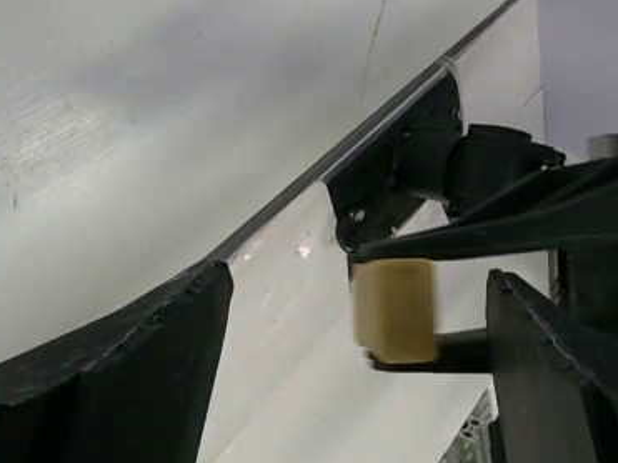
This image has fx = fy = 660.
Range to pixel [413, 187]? It's roughly 57.6 cm from the lens.
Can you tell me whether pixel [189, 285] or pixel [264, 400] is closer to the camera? Closer: pixel [189, 285]
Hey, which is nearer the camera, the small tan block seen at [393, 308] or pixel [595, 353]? It's pixel [595, 353].
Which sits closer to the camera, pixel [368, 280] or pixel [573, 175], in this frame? I'd say pixel [368, 280].
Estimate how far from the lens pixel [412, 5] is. Depth: 56.6 cm.
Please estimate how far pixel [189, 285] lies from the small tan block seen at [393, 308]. Roughly 4.3 cm in a straight line.
